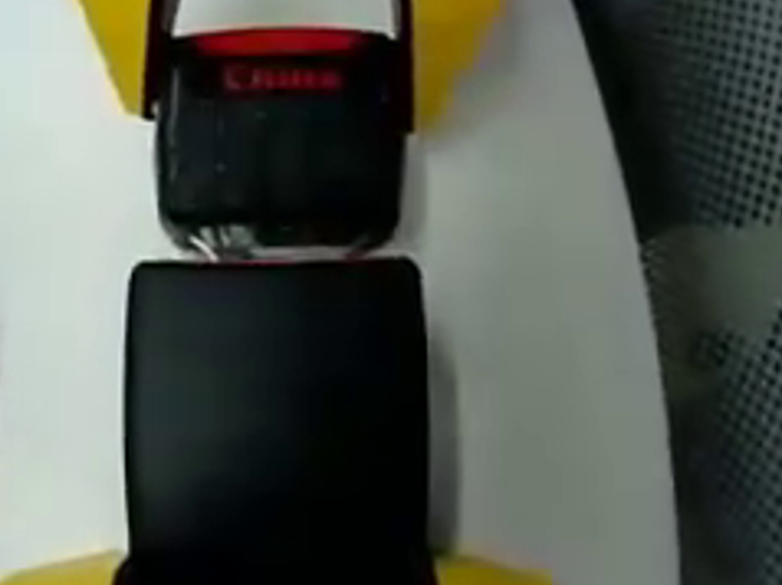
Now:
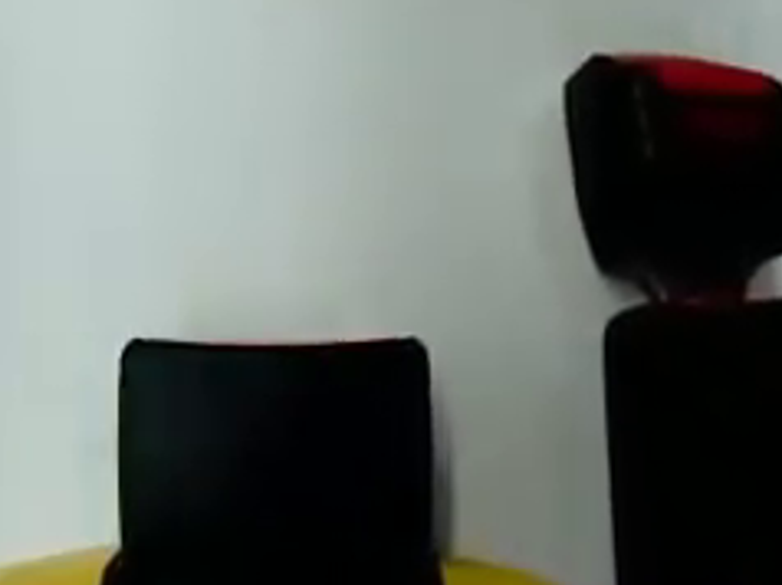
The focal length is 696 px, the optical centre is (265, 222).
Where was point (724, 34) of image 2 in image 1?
hidden
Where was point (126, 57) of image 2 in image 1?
out of view
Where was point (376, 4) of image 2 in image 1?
[33, 10]
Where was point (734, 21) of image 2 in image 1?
out of view
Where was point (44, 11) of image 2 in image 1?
out of view
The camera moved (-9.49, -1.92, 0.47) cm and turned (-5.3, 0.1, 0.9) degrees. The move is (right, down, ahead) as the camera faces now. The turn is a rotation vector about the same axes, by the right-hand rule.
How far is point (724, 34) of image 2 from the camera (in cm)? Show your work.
Same point in image 1: hidden, so can't triangulate
Depth ≈ 16.9 cm
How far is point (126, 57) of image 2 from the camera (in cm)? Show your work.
Same point in image 1: out of view, so can't triangulate
Depth ≈ 16.7 cm
